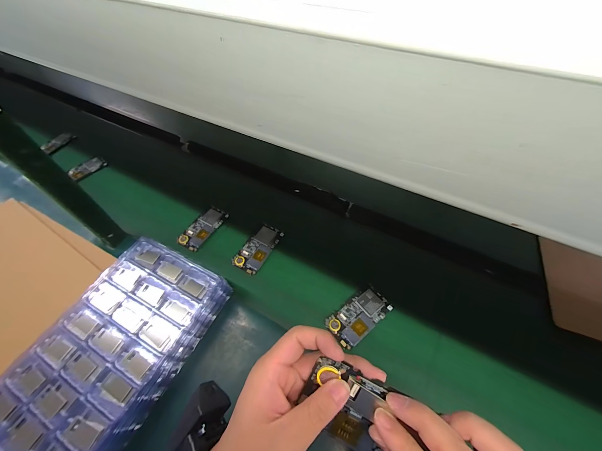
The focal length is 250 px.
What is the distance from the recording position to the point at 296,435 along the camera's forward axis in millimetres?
186

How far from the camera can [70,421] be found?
13.88 inches

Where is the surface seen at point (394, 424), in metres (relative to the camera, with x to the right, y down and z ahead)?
(0.070, 0.149, 0.190)

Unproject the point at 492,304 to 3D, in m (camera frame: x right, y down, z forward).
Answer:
(0.383, 0.159, 0.510)

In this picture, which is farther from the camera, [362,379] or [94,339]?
[94,339]

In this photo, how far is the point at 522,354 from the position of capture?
45.8cm

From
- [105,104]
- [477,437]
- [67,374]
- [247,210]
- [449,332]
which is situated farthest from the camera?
[105,104]

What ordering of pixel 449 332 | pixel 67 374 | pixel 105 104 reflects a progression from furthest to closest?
pixel 105 104
pixel 449 332
pixel 67 374

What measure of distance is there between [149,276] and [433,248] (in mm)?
607

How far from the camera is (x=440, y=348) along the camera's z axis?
1.484ft

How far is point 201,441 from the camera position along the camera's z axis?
0.731 ft

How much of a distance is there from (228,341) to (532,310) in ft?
1.857

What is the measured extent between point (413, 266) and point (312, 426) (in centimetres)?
51.0

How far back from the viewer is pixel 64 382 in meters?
0.382

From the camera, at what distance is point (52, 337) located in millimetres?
418

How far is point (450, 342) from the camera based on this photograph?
1.500 feet

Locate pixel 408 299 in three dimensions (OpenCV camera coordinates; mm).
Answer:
(258, 177, 609)

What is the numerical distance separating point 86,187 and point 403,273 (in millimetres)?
902

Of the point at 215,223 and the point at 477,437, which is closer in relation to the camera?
the point at 477,437

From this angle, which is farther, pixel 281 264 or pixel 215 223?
pixel 215 223

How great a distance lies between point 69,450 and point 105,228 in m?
0.370

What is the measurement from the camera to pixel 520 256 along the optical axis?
504 millimetres

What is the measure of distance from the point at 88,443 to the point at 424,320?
0.615m
